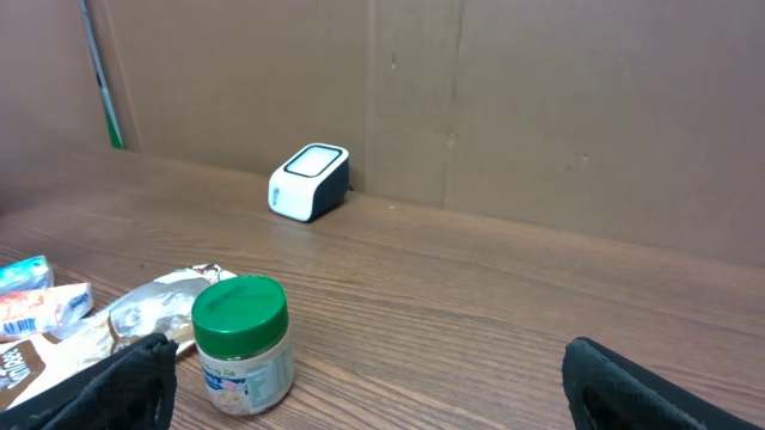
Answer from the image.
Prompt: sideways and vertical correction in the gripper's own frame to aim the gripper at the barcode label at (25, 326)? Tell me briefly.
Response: You'd move 31.2 centimetres left and 16.0 centimetres down.

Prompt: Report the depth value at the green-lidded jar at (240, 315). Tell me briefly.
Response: Estimated at 26.5 centimetres.

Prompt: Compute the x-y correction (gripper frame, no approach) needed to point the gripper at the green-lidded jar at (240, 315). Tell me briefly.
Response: Shift 9.6 centimetres left and 10.3 centimetres down.

